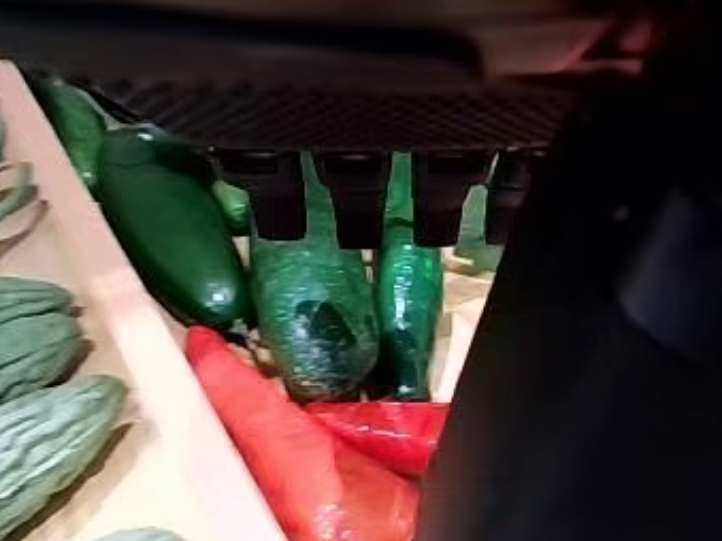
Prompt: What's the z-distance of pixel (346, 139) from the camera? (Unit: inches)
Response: Maybe 3.2in.

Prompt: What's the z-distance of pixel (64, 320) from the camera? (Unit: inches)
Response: Maybe 10.2in.

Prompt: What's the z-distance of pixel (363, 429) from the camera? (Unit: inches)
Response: Maybe 8.0in.

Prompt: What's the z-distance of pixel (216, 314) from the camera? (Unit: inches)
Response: Maybe 10.2in.

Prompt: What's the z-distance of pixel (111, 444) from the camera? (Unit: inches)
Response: Maybe 9.4in.

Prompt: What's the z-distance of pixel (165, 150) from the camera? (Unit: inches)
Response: Maybe 13.0in.

